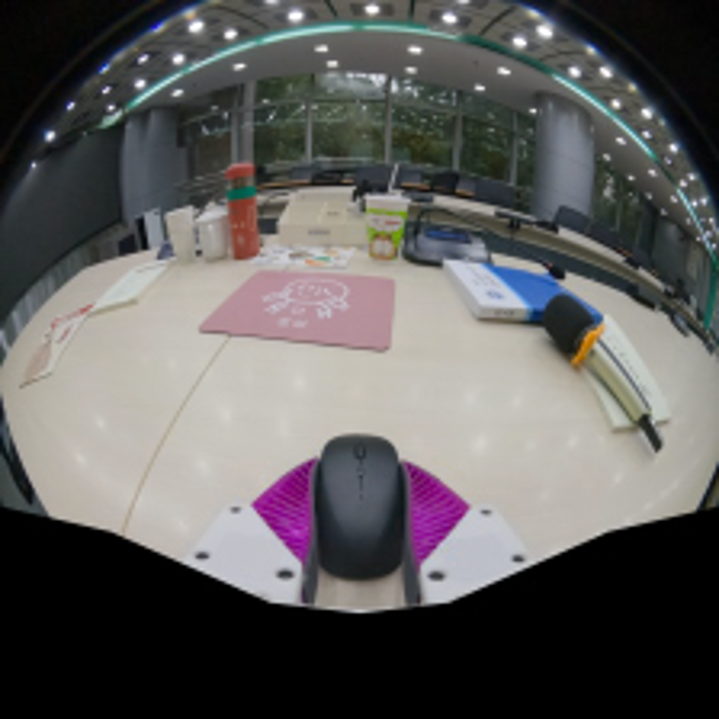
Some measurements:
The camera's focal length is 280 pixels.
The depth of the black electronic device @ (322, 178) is 228.7 cm.
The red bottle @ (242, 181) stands 20.9 cm high.
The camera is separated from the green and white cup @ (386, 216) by 47.0 cm.
